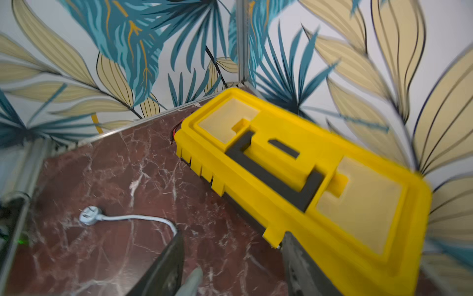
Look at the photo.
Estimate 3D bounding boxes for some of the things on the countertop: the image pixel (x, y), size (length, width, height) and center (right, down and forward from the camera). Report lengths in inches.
white power plug: [90, 215], [1.8, 1.4, 0.8], [-12.9, 5.8, 14.7] in

